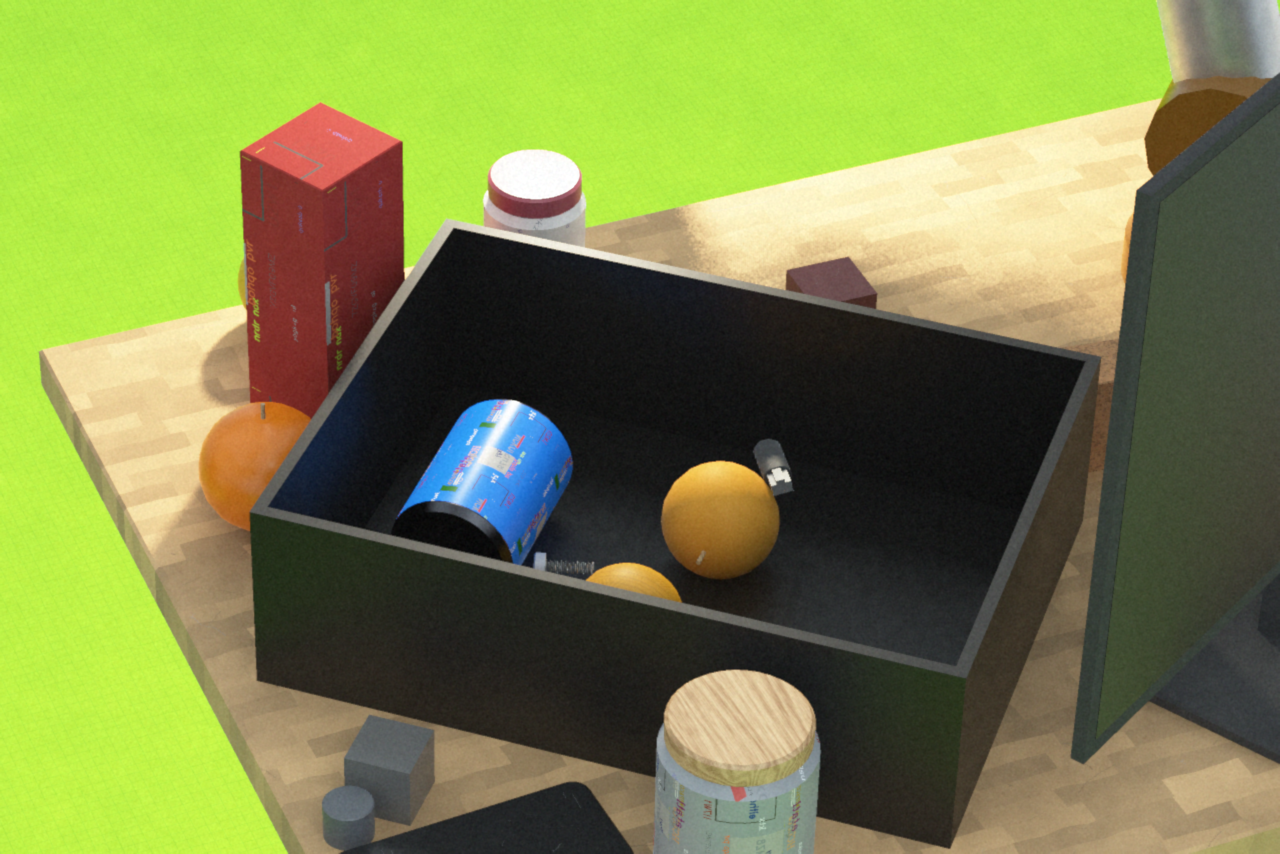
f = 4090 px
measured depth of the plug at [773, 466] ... 2.34 m.
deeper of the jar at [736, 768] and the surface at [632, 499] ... The surface at [632, 499].
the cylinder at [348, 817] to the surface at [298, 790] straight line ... 0.06 m.
